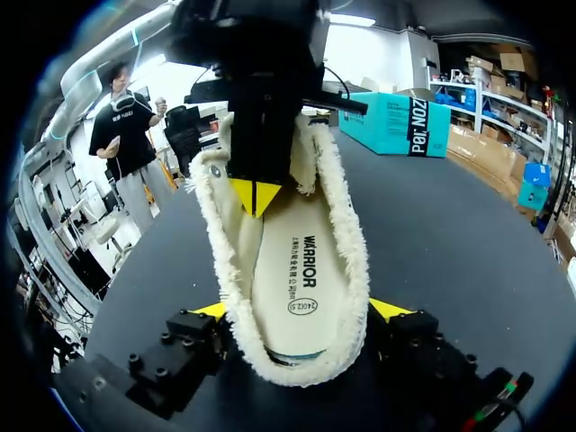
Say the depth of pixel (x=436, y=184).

10.1in

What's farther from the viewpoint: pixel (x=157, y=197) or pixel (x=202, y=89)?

Pixel (x=157, y=197)

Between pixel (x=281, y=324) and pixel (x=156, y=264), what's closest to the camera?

Pixel (x=281, y=324)

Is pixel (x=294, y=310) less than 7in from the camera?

Yes

